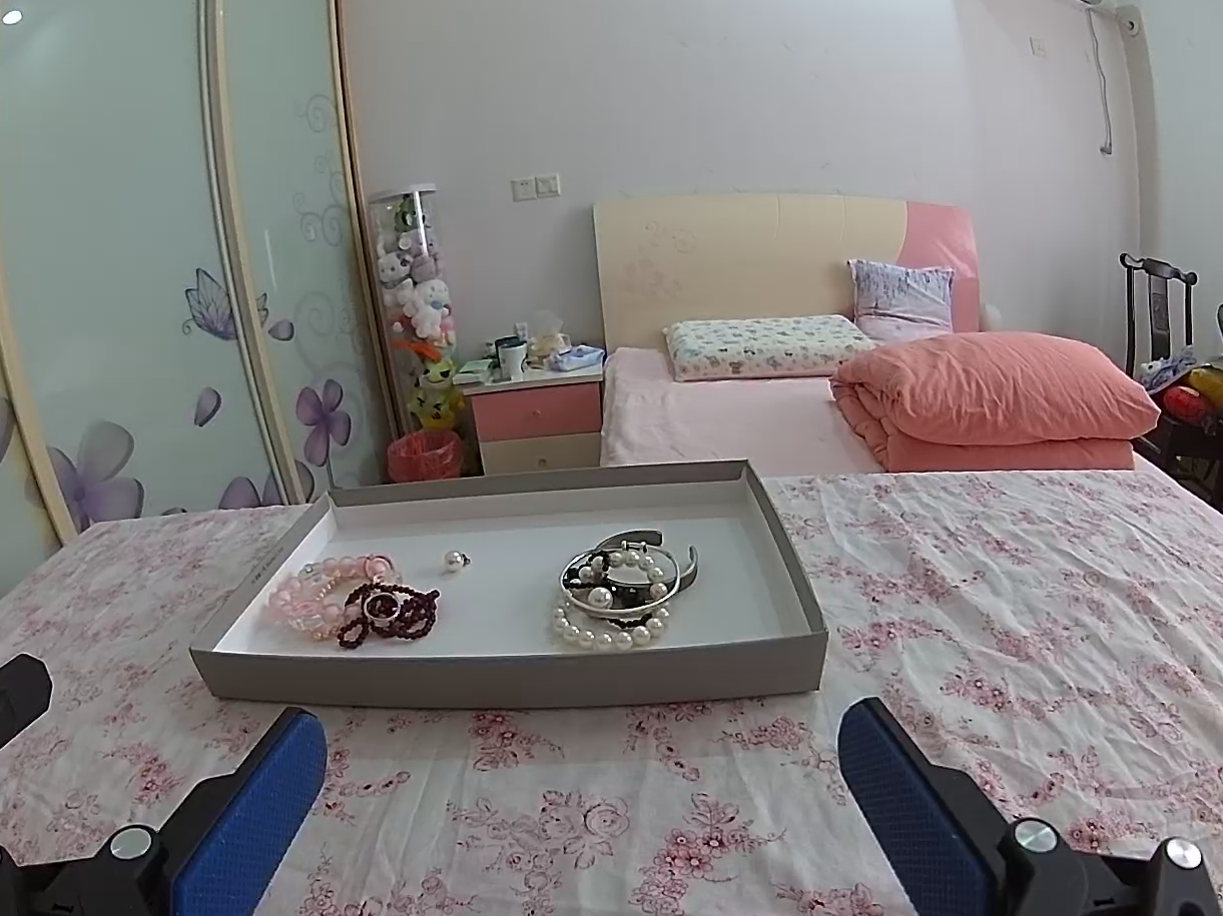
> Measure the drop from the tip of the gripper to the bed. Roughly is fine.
11 centimetres.
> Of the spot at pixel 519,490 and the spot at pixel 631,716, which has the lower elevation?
The spot at pixel 631,716.
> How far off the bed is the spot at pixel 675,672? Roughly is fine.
2 centimetres.
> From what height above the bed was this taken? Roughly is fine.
20 centimetres.
